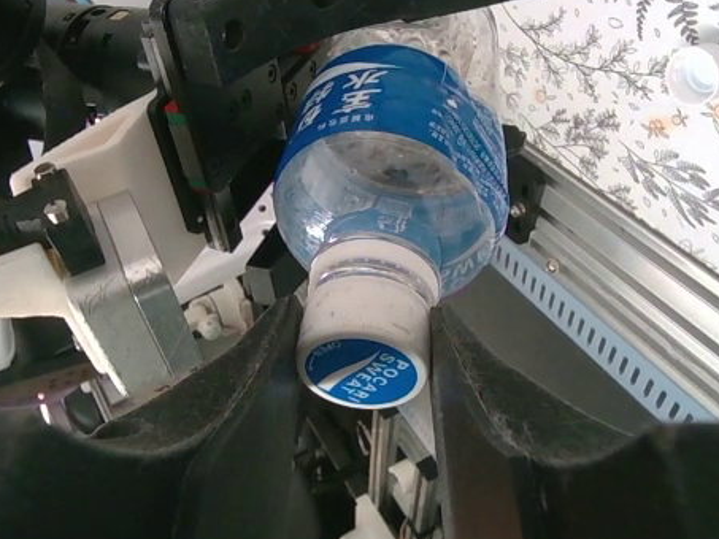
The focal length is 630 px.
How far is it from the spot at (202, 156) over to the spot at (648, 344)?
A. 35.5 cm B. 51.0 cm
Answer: A
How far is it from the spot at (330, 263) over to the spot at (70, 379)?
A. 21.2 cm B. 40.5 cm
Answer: B
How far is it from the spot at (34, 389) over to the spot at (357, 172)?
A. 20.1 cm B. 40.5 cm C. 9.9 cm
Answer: B
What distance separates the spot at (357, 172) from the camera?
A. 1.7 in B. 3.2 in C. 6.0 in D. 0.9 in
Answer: C
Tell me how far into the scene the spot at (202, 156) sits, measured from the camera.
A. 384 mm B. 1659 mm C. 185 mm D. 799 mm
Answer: C
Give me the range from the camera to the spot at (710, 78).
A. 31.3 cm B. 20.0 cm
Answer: A
